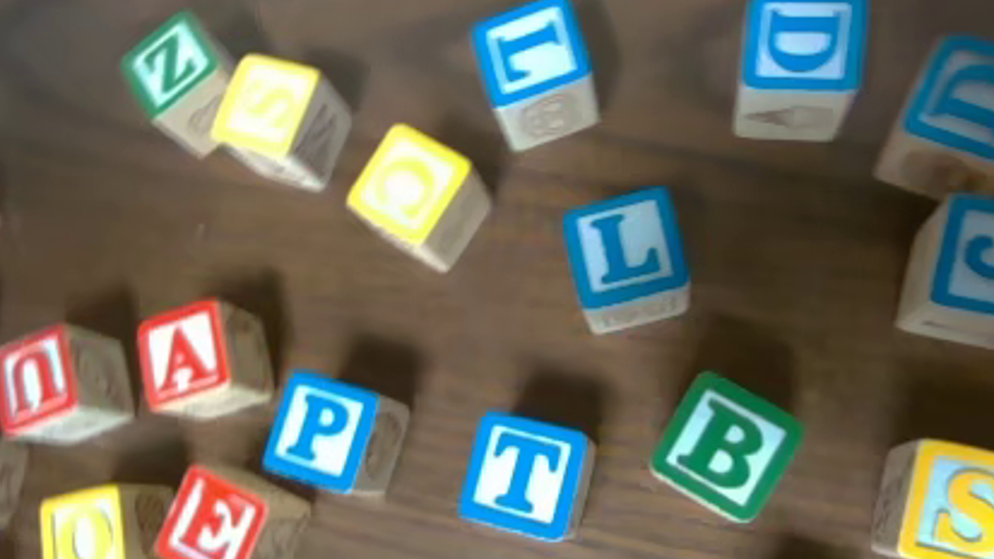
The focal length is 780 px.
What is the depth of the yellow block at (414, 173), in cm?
23.9
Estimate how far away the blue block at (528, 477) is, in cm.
21.4
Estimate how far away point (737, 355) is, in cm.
23.4
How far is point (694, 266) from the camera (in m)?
0.24
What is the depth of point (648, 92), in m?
0.25
